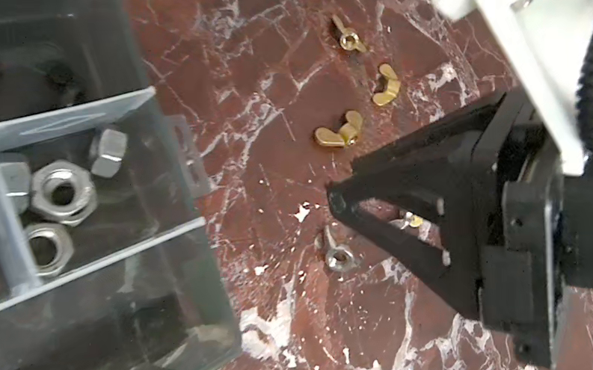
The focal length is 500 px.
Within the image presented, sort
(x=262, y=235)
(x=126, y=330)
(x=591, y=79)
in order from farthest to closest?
(x=262, y=235), (x=126, y=330), (x=591, y=79)

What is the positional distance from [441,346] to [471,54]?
0.950 ft

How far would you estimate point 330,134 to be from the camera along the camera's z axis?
383 mm

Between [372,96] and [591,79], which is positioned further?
[372,96]

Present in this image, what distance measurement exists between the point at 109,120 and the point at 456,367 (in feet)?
1.088

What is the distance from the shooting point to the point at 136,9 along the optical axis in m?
0.322

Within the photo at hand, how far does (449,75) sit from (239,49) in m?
0.240

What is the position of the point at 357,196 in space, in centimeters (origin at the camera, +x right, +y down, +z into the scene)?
(2.8, 0.5, 21.8)

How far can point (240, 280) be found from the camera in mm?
330

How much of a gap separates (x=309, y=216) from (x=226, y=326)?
114 millimetres

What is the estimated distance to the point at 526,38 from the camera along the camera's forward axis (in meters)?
0.150

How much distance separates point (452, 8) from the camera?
15.9cm

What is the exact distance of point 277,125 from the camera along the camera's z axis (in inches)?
14.39

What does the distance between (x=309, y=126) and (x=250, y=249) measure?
99 mm

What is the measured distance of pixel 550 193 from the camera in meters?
0.139

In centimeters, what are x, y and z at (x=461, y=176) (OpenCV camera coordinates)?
(5.7, -0.3, 16.5)

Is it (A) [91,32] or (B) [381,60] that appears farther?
(B) [381,60]

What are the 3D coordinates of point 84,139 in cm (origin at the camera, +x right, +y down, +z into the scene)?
(-10.7, -2.3, 28.0)

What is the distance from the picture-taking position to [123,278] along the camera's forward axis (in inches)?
11.51

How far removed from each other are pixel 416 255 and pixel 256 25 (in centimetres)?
22.7

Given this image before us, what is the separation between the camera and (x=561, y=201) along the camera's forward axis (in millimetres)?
156

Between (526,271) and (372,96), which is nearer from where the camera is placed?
(526,271)

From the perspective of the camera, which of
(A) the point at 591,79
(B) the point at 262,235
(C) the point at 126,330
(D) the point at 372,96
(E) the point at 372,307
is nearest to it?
(A) the point at 591,79
